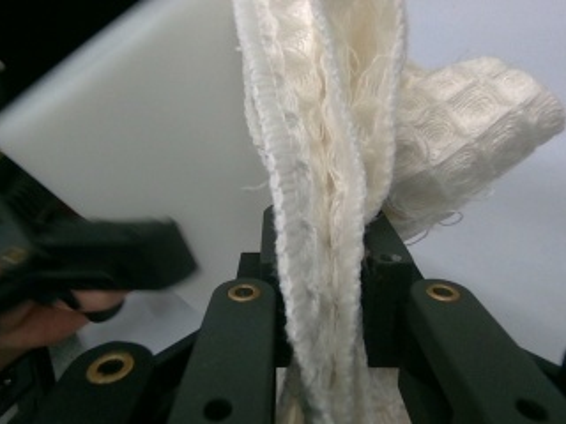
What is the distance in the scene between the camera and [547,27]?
26.0cm

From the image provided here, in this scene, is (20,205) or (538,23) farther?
(538,23)

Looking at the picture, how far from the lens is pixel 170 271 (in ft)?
0.42

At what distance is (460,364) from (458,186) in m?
0.06

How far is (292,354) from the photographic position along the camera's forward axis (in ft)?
0.24

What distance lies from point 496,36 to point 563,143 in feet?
0.43

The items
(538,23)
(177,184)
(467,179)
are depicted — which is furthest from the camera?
(538,23)

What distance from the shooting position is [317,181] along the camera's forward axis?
0.08 metres

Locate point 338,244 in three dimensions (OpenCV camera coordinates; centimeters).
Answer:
(1.1, 0.7, 7.8)

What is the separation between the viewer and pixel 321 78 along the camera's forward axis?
8.3 centimetres

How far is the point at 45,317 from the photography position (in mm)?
188

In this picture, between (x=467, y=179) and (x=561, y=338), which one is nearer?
(x=467, y=179)

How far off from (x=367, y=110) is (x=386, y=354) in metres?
0.05

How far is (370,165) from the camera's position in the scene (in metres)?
0.09

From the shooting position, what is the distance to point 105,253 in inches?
4.67

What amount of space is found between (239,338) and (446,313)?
0.04 meters

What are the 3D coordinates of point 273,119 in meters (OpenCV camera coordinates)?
(-0.002, -0.019, 0.079)

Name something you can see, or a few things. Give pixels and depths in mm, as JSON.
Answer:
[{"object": "woven cloth", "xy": [331, 159], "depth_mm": 81}]
